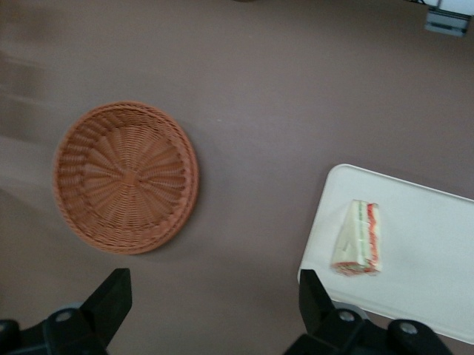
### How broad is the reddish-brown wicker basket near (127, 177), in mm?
288 mm

